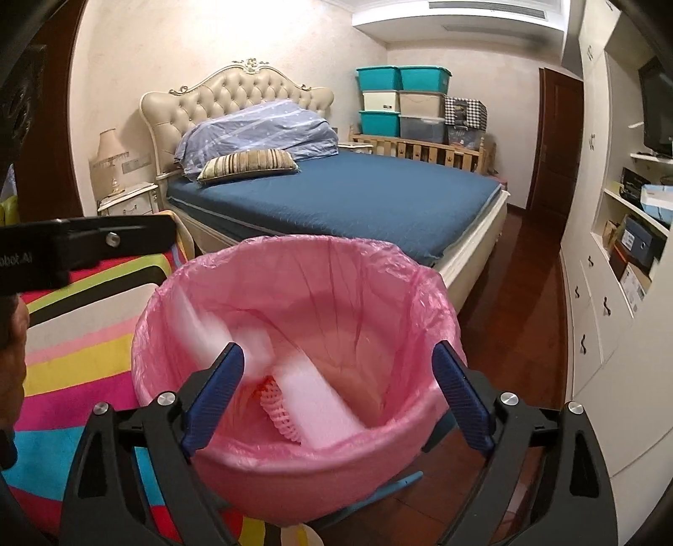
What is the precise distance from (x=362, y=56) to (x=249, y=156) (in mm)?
2991

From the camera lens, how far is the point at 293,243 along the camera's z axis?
0.27 meters

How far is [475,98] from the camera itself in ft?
8.38

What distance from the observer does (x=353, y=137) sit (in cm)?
311.8

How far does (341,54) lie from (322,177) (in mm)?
2686

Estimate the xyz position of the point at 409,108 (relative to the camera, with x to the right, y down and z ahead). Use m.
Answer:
(0.847, -2.029, 2.555)

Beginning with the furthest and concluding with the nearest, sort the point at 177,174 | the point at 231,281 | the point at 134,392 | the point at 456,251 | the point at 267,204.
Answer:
1. the point at 177,174
2. the point at 267,204
3. the point at 456,251
4. the point at 231,281
5. the point at 134,392

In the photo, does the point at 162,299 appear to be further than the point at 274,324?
No

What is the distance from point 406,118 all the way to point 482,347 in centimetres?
272.2

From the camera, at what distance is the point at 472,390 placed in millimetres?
75

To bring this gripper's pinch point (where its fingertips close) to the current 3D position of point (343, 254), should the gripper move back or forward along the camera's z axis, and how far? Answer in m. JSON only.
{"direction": "forward", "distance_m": 0.131}

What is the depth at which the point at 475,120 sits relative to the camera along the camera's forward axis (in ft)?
6.94

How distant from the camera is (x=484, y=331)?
1209 mm

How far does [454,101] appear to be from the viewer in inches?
84.61

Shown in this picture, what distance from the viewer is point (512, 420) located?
5.7 centimetres

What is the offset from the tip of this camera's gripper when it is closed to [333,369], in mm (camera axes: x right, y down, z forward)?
(-8, 84, 195)

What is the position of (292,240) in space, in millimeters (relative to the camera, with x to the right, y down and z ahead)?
(-48, -38, 267)

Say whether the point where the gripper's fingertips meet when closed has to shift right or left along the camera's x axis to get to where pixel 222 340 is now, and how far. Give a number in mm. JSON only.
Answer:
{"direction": "left", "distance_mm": 108}

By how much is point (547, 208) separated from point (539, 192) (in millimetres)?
243

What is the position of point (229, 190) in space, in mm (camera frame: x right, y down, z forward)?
(-499, -397, 1071)

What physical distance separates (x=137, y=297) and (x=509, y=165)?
390.1 centimetres

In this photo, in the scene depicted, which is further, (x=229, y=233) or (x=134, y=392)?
(x=229, y=233)

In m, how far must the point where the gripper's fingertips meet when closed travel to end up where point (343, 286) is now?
0.15

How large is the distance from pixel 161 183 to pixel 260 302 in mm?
1939

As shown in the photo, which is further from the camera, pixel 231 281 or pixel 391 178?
pixel 391 178

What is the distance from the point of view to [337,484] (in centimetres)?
9.0

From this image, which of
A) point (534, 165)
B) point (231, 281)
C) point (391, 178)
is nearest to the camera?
point (231, 281)
